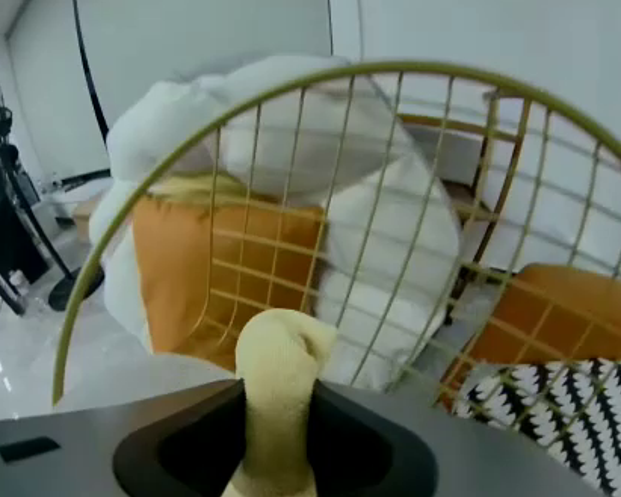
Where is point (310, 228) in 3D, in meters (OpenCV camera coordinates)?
(0.000, -0.034, 0.393)

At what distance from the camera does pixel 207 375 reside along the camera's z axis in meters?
0.206

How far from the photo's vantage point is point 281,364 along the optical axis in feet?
0.288

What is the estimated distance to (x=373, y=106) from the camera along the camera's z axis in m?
0.284

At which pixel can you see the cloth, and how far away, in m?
(280,393), 0.083 m

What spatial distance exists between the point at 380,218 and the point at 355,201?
0.139 ft

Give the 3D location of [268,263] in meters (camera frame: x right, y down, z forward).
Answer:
(-0.074, 0.026, 0.394)

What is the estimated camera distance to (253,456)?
7.7 cm

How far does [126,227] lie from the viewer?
1.460ft

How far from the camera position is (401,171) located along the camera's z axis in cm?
30.0

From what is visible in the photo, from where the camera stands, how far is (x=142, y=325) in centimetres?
49.4

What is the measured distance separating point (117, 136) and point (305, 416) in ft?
1.764

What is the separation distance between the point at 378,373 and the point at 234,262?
388 mm

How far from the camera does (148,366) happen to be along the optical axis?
0.613 ft

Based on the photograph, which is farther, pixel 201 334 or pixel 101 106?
pixel 101 106

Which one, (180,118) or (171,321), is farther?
(171,321)

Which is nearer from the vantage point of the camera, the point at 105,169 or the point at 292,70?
the point at 292,70

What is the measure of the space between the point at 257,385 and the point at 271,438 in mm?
26
